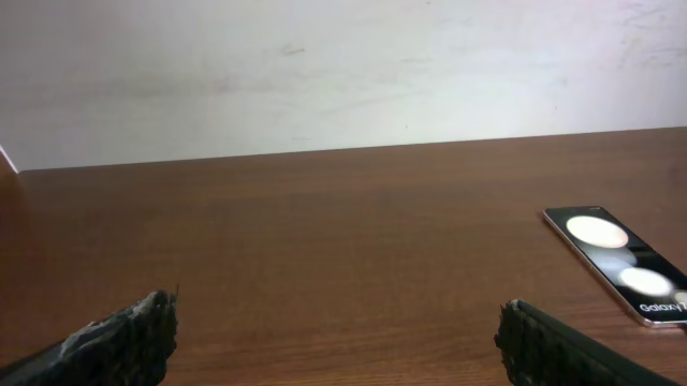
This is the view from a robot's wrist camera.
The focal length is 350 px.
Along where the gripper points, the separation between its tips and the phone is 182 millimetres.
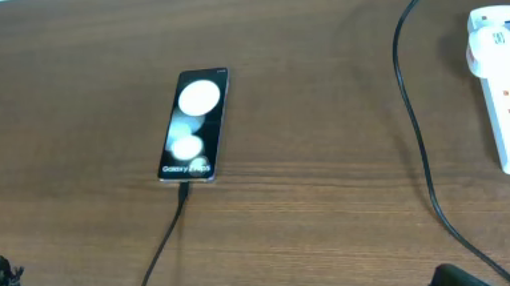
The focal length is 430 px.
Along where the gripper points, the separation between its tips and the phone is 395 millimetres.
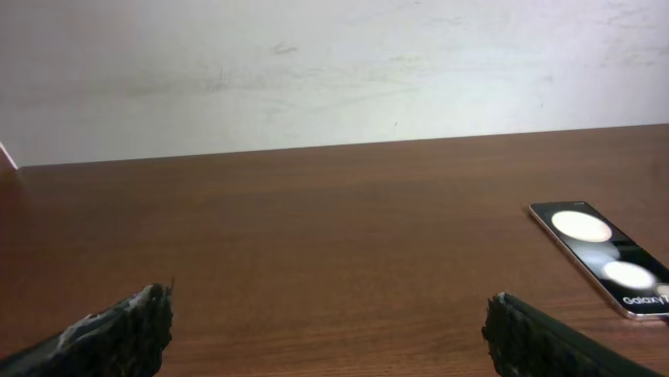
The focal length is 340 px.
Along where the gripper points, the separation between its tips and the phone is 176 millimetres.
